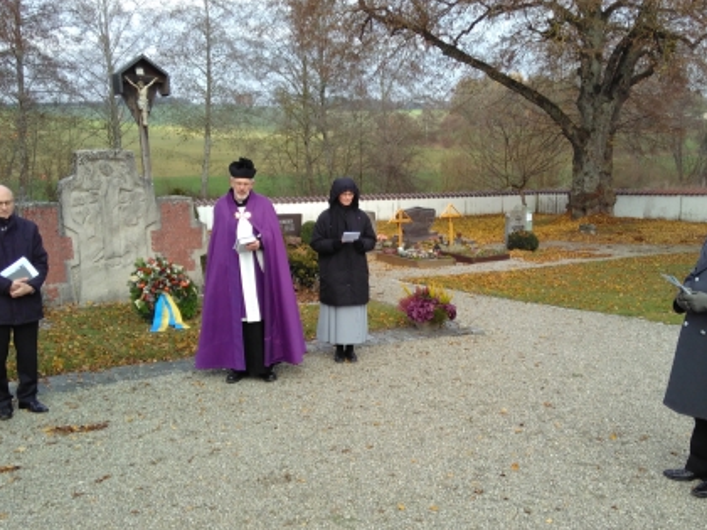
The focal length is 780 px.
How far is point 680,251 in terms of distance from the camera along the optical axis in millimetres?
19861

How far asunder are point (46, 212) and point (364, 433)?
7530mm

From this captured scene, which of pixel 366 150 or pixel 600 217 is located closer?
pixel 600 217

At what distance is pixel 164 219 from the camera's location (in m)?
12.0

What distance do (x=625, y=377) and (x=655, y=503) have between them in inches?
119

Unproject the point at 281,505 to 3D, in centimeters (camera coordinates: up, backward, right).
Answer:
(-139, -451, -41)

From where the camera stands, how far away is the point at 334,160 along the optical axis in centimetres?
3499

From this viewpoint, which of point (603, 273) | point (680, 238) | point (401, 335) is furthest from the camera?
point (680, 238)

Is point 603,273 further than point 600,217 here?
No

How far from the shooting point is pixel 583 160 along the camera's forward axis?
2587 centimetres

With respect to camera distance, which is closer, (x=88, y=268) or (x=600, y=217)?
(x=88, y=268)

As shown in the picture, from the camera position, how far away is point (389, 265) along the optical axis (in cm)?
1746

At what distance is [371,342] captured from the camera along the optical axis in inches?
351

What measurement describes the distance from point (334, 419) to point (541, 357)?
9.77 ft

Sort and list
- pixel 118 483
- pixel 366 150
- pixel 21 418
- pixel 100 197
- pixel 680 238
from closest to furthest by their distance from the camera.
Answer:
pixel 118 483 → pixel 21 418 → pixel 100 197 → pixel 680 238 → pixel 366 150

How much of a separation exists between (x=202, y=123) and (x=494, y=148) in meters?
12.4

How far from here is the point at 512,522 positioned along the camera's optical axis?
421 centimetres

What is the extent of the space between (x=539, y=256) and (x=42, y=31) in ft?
60.0

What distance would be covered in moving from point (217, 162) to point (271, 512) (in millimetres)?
32606

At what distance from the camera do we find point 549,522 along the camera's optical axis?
420 centimetres

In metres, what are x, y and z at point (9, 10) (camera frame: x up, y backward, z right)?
(7.93, -25.36, -10.71)

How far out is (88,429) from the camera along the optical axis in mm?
6026

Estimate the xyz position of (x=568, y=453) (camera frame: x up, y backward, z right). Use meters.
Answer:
(-1.30, -5.28, 1.48)
